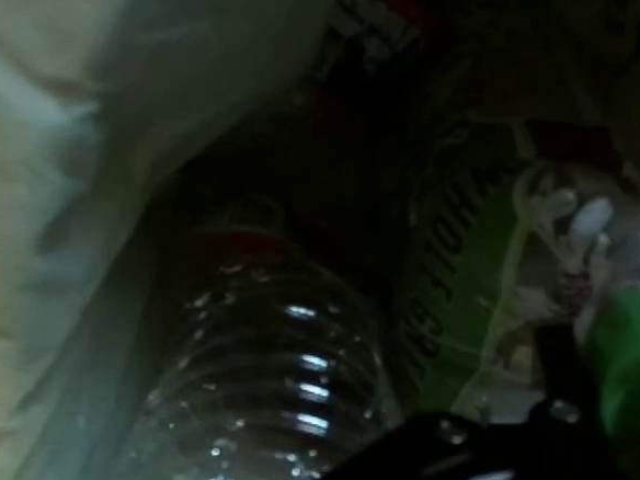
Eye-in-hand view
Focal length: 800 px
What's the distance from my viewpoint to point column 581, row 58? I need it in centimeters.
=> Approximately 25.8 centimeters.
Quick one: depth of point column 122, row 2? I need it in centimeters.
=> I'd estimate 8.8 centimeters.
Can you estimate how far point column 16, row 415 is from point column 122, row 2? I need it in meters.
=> Best guess: 0.055 meters.
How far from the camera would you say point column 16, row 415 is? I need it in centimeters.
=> Depth: 11.0 centimeters.
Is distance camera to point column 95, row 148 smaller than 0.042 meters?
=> Nope
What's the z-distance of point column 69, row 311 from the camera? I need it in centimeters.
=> Around 10.8 centimeters.
